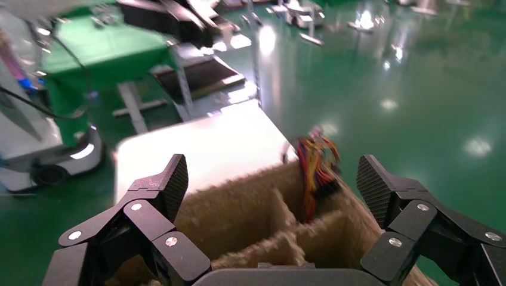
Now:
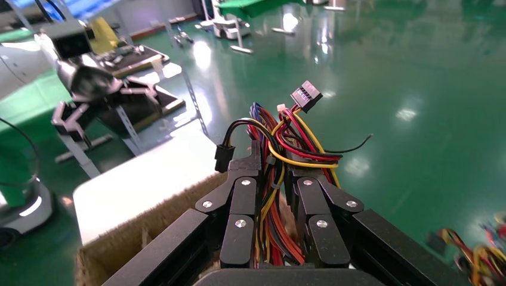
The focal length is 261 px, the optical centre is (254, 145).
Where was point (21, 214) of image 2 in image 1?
[72, 156]
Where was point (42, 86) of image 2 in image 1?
[114, 36]
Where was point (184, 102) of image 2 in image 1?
[244, 79]
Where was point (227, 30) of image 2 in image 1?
[299, 18]
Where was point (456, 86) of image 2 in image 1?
out of view
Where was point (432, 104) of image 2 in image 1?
out of view
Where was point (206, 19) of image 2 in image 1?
[279, 4]
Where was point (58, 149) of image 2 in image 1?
[116, 104]
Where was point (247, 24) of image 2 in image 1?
[322, 15]
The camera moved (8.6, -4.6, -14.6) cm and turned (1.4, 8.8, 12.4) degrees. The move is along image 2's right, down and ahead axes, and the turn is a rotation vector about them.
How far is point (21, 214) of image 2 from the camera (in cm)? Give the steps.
Match in image 1: (72, 156)
Lens distortion: small
Without the rotation = (72, 156) rotated by (-1.4, -8.8, -12.4) degrees = (13, 213)
Parallax in x = 13 - 21 = -8 px, too small to triangulate
Depth ≈ 167.3 cm
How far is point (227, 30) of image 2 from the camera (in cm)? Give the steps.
Match in image 1: (299, 18)
Lens distortion: small
Without the rotation = (299, 18) rotated by (-1.4, -8.8, -12.4) degrees = (232, 24)
Parallax in y = 24 - 30 = -6 px, too small to triangulate
Depth ≈ 471.2 cm
